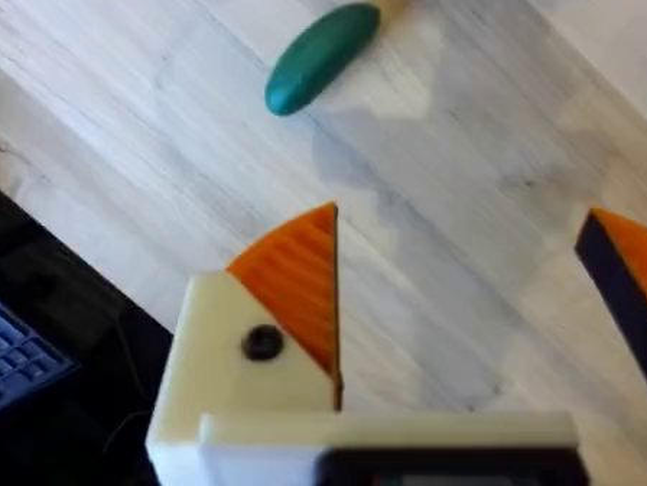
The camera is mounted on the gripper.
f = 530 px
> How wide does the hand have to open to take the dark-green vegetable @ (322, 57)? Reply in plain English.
Measured across, the dark-green vegetable @ (322, 57) comes to 36 mm.
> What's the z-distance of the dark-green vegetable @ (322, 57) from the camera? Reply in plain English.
The dark-green vegetable @ (322, 57) sits 336 mm from the camera.
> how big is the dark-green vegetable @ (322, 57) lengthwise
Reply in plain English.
In real life, the dark-green vegetable @ (322, 57) is about 94 mm long.
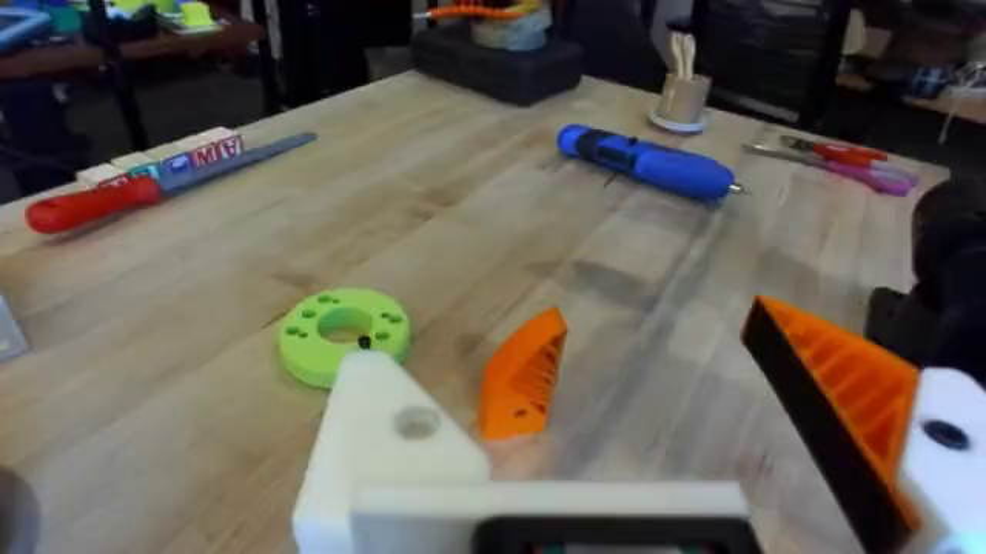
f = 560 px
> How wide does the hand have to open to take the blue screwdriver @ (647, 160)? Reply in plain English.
Measured across, the blue screwdriver @ (647, 160) comes to 44 mm.
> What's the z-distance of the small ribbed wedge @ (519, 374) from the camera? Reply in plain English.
The small ribbed wedge @ (519, 374) sits 316 mm from the camera.
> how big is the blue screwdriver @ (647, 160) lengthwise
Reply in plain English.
In real life, the blue screwdriver @ (647, 160) is about 220 mm long.
